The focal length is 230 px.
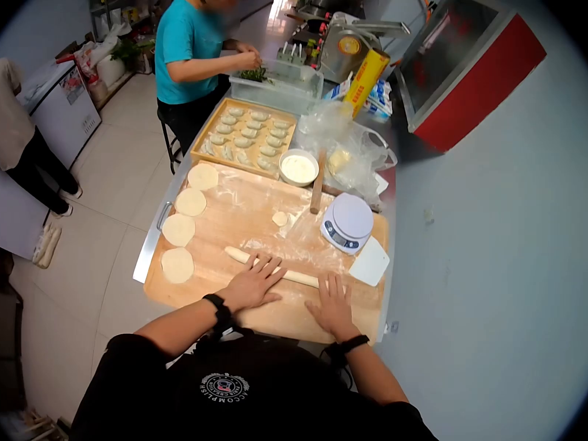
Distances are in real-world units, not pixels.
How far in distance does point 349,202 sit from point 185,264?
513 mm

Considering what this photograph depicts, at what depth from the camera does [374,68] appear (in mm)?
651

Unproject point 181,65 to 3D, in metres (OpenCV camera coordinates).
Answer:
(-0.361, -0.519, 0.551)

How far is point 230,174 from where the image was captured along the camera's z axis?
66.8 centimetres

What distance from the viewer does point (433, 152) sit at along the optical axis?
95.9cm

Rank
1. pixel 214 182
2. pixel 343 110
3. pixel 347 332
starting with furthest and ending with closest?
pixel 343 110, pixel 214 182, pixel 347 332

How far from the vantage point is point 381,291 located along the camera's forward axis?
0.664m

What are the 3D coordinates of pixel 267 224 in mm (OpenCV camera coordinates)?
(-74, 10, 640)

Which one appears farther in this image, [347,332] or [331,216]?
[331,216]

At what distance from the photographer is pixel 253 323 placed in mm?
535

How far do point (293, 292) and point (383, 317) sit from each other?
33.3 centimetres

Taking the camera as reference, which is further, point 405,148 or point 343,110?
point 405,148

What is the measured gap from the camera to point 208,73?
62.1 centimetres

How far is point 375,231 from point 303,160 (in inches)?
13.39

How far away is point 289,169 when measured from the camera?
0.722 meters

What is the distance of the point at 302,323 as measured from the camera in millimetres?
570

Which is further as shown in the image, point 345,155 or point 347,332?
point 345,155

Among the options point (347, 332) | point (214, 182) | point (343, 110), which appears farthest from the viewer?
point (343, 110)

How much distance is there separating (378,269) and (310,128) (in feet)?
1.782

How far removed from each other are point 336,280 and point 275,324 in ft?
0.682

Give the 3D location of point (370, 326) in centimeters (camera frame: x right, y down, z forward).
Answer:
(23.8, 32.2, 61.0)

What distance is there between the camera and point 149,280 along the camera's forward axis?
500mm

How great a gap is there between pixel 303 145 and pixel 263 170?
0.208 m
